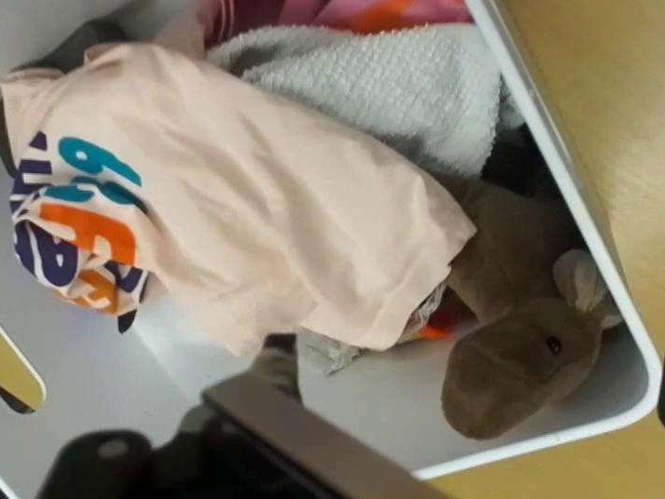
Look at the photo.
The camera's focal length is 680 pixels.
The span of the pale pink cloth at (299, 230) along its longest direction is 11 in.
